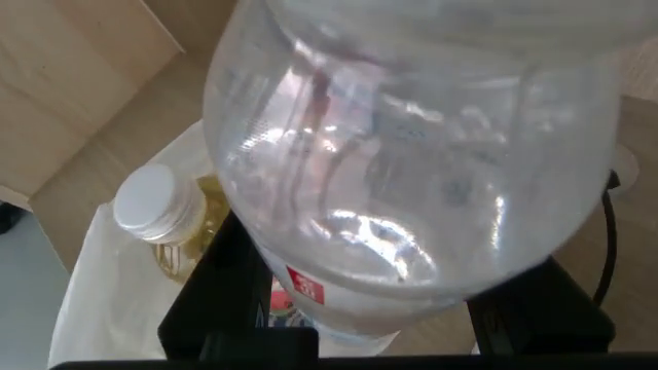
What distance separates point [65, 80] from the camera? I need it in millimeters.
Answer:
Depth: 475 mm.
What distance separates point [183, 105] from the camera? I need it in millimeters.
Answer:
Depth: 499 mm.
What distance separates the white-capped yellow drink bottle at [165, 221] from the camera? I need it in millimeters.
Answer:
Depth: 159 mm.
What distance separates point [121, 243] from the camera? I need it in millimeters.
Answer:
Depth: 232 mm.
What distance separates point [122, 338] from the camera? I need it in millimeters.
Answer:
Depth: 246 mm.
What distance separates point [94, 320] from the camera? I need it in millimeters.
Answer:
Depth: 222 mm.
